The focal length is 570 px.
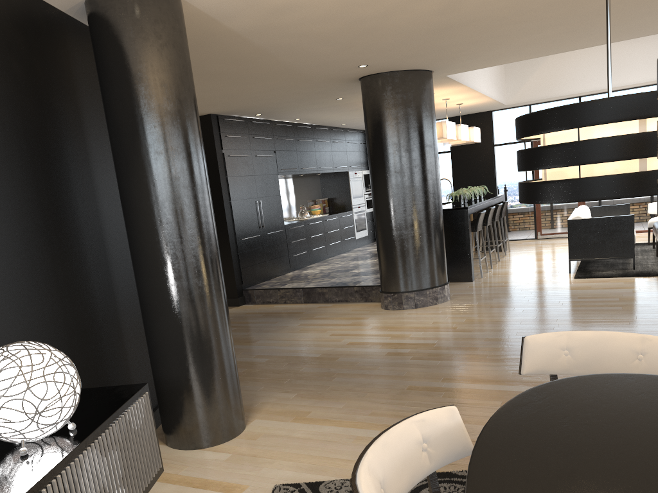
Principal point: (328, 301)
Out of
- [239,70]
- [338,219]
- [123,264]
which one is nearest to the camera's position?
[123,264]

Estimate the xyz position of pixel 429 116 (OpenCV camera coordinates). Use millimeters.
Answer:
(1170, -2147, 6601)

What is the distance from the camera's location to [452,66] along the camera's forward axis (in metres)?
6.47

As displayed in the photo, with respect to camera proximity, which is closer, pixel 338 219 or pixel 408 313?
pixel 408 313

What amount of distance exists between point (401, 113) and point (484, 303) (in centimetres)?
240

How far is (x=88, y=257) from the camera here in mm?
3357

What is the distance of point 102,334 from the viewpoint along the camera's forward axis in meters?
3.44

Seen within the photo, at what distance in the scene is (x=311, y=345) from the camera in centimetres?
576

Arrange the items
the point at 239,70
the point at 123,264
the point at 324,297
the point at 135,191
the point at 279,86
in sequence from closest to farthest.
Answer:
1. the point at 135,191
2. the point at 123,264
3. the point at 239,70
4. the point at 279,86
5. the point at 324,297

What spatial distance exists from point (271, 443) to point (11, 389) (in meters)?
1.96

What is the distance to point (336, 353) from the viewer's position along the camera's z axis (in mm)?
5386

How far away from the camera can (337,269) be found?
9.31 m

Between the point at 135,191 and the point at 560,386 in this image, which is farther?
the point at 135,191

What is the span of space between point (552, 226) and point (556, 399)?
423 inches

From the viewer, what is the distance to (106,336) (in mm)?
3483

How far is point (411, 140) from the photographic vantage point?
6.52m

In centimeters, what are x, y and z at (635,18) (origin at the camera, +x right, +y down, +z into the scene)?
(281, -259, 519)

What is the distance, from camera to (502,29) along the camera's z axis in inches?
198

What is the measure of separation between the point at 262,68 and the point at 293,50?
64cm

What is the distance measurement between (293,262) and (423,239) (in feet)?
11.4

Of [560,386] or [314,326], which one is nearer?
[560,386]

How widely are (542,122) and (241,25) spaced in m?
3.10

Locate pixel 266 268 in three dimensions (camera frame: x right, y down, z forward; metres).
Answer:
(-0.98, -0.51, 8.99)
